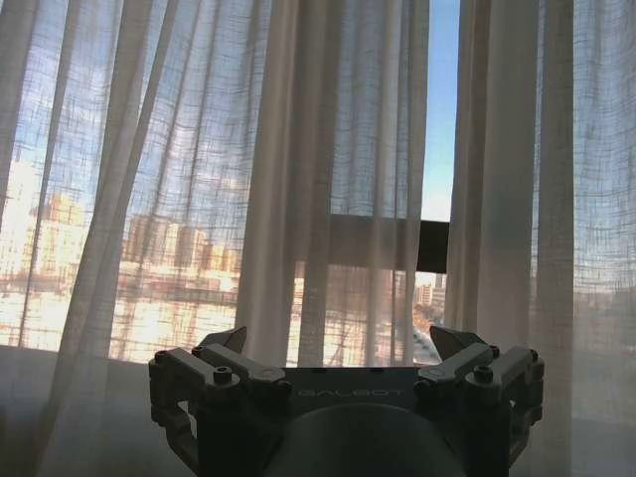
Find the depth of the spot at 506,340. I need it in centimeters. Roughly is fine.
56cm.
